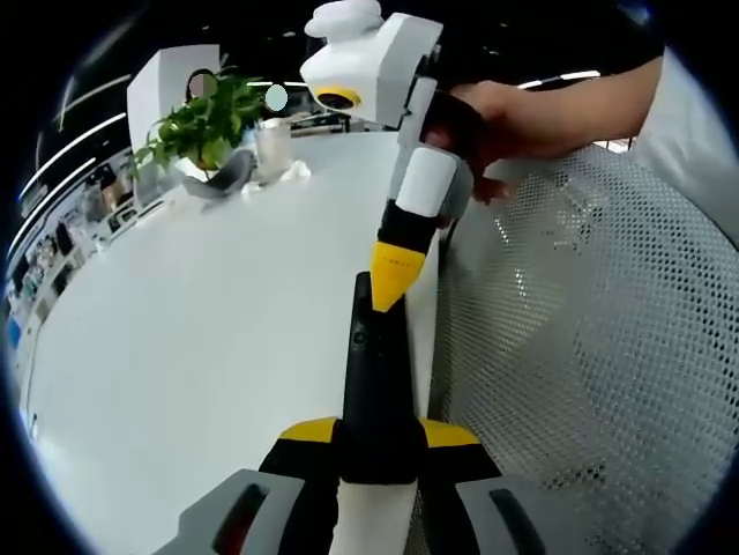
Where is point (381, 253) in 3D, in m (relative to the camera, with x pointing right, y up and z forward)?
(-0.001, 0.021, 0.116)

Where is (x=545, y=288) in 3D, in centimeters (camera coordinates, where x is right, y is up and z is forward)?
(9.7, 0.5, 12.3)

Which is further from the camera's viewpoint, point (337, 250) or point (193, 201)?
point (193, 201)

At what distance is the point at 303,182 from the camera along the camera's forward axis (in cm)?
42.6

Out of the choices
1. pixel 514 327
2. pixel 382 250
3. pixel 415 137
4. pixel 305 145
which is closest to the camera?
pixel 415 137

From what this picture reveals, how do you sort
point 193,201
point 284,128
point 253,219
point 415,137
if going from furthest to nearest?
point 193,201 > point 284,128 > point 253,219 > point 415,137

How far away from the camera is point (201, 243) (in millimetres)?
279

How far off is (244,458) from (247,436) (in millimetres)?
15

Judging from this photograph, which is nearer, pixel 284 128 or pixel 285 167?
pixel 284 128

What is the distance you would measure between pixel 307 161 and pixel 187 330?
0.578 metres

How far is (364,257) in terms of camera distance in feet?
0.762

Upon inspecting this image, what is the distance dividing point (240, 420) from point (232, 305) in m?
0.109

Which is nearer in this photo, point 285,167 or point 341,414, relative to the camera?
point 341,414

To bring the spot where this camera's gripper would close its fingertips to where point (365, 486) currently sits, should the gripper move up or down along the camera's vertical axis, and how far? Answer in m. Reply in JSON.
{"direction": "down", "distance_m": 0.043}

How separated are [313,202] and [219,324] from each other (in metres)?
0.239

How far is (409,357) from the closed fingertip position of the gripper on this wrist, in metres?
0.028

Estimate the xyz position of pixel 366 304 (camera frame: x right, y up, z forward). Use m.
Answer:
(-0.011, -0.005, 0.162)

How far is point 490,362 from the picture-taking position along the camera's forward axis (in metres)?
0.140

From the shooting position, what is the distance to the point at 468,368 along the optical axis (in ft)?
0.497

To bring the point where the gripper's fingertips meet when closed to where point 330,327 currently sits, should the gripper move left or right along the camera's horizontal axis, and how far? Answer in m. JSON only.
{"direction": "left", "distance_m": 0.035}

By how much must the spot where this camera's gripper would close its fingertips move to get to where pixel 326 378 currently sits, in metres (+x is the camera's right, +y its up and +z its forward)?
(-0.033, 0.000, 0.018)

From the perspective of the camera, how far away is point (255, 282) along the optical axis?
21.1 centimetres

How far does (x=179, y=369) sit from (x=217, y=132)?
0.516 m

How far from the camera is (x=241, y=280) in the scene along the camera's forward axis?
0.702ft

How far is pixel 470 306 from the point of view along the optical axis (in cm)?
17.9

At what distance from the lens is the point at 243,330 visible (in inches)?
6.67

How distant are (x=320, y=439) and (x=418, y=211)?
105mm
